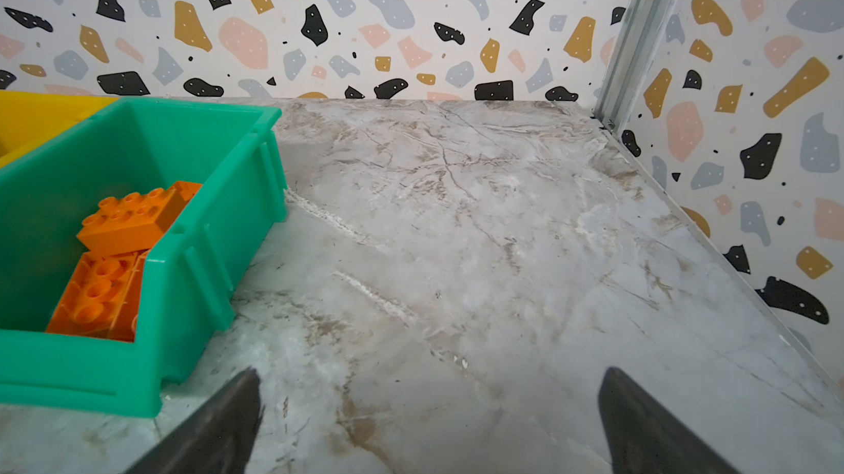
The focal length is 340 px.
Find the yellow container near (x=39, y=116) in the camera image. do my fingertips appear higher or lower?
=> lower
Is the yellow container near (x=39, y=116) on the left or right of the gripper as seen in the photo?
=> left
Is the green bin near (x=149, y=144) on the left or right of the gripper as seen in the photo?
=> left
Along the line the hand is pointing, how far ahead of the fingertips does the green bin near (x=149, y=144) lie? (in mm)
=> 189mm
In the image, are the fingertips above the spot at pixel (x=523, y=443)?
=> yes
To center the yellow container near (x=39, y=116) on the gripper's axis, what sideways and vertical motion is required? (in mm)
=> 295mm left / 21mm up
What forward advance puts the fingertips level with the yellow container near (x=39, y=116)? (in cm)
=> 18.9cm
